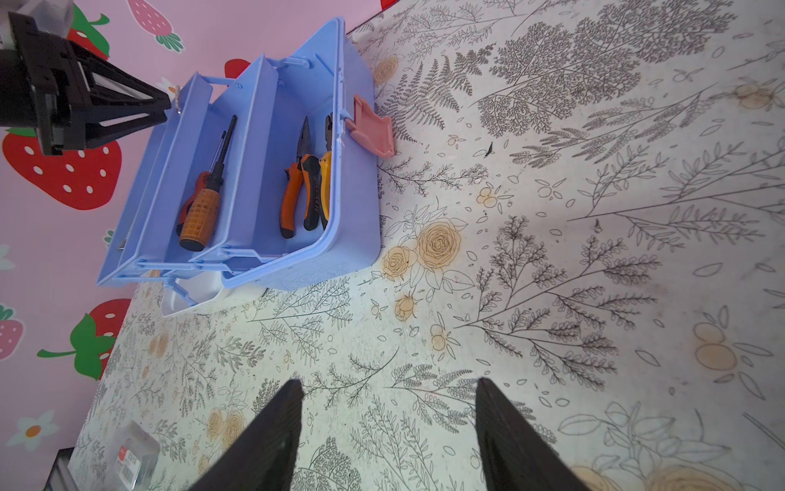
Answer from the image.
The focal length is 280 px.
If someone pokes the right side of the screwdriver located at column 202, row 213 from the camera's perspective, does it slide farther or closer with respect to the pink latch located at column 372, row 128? farther
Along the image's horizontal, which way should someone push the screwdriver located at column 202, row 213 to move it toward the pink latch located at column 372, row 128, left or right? right
